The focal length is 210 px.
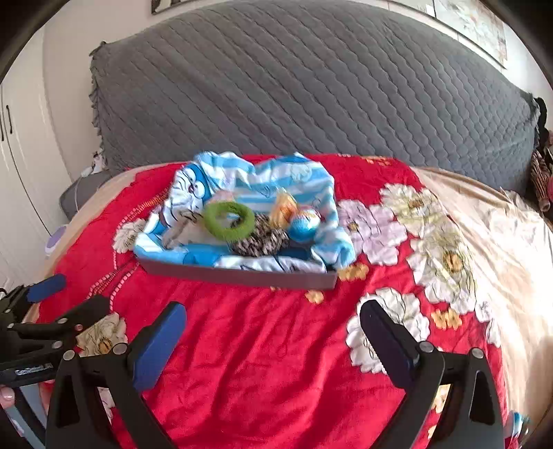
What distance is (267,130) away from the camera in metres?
0.57

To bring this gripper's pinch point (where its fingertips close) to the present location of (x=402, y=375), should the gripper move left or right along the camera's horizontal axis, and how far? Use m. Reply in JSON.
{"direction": "right", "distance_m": 0.048}

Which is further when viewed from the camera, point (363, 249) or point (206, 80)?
point (206, 80)

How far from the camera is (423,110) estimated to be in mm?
460

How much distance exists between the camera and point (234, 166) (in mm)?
393

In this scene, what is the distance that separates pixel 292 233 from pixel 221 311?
139 mm

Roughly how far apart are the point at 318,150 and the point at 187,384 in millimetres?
648

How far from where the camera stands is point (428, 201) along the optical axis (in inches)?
13.54

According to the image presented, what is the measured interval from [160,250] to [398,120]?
2.348ft

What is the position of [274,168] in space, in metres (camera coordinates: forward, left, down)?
(0.375, 0.002, -0.134)

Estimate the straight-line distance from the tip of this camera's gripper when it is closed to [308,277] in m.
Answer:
0.12

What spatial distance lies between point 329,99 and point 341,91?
1.78 inches

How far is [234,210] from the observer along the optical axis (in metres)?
0.32

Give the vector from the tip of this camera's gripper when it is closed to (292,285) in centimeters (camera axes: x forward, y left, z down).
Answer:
(13.7, -2.0, 1.9)

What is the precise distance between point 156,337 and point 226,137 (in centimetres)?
64.2

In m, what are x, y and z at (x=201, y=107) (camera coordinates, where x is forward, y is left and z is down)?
(0.529, 0.225, -0.411)

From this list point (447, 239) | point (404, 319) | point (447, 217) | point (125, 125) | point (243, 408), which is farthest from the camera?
point (125, 125)

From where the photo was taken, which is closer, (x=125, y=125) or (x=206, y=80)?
(x=206, y=80)

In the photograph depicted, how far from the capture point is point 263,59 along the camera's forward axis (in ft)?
1.43

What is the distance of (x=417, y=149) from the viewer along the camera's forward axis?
548mm

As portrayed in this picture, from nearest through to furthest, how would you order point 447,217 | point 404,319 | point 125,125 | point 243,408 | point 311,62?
point 243,408 < point 404,319 < point 447,217 < point 311,62 < point 125,125

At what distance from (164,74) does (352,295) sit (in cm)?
76.7

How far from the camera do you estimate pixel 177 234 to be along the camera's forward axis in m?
0.29

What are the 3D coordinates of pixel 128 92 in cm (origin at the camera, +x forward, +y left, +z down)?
(46.1, 50.9, -51.6)

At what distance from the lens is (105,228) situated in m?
0.36

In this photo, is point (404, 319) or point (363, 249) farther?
point (363, 249)

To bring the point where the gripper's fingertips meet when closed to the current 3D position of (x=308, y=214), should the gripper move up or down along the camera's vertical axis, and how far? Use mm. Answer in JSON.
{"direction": "up", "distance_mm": 74}
